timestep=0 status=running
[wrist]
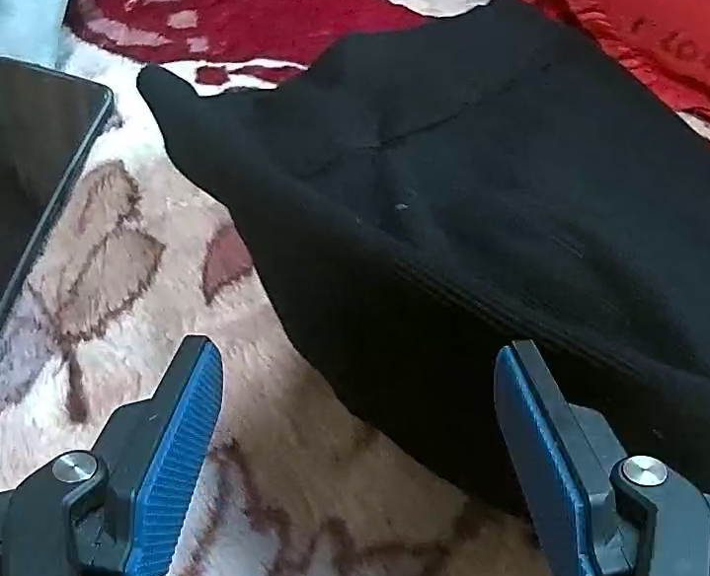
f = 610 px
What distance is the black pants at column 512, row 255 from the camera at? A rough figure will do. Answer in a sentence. The depth of the black pants at column 512, row 255 is 21 cm.
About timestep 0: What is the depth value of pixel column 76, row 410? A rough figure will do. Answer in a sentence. Along the camera's viewing axis, pixel column 76, row 410 is 19 cm out.
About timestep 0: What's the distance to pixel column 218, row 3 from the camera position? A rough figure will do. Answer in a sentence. The estimated depth of pixel column 218, row 3 from the camera is 32 cm.
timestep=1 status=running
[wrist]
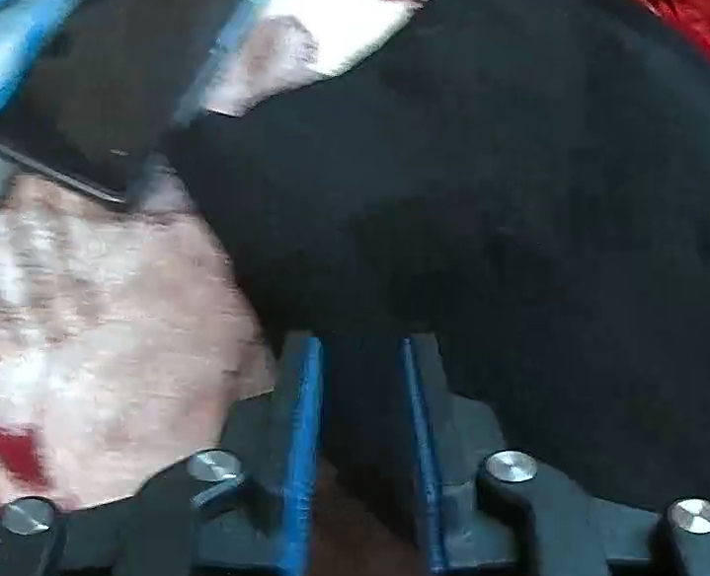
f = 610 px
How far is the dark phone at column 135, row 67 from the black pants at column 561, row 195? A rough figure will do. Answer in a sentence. As the crow flies, the dark phone at column 135, row 67 to the black pants at column 561, row 195 is 18 cm.
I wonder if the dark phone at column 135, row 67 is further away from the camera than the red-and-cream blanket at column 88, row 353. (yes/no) Yes
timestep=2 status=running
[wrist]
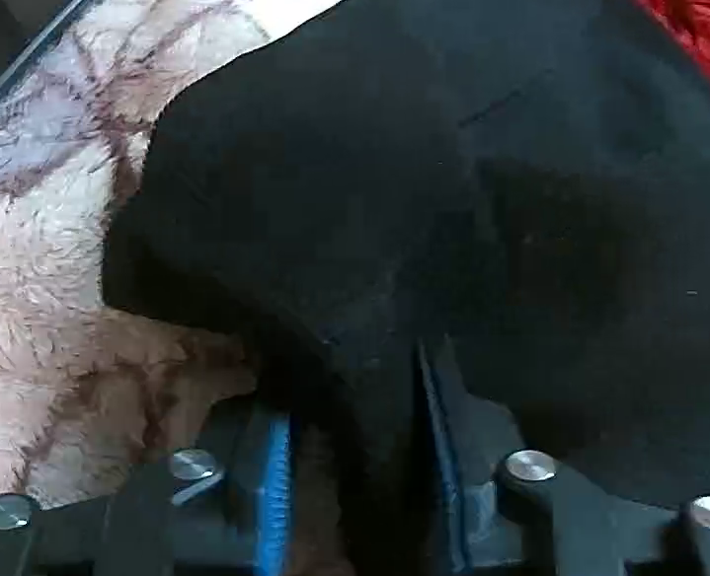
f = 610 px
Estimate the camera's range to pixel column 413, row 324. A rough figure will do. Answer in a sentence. The picture puts pixel column 413, row 324 at a depth of 12 cm.
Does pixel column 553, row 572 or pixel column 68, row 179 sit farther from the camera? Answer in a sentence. Comparing pixel column 68, row 179 and pixel column 553, row 572, the more distant object is pixel column 68, row 179.
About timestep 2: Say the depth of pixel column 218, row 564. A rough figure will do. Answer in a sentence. Relative to the camera, pixel column 218, row 564 sits at a depth of 7 cm.
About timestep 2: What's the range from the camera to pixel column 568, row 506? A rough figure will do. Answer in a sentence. The picture puts pixel column 568, row 506 at a depth of 7 cm.
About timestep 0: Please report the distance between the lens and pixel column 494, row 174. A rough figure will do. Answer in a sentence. The distance between the lens and pixel column 494, row 174 is 24 cm.
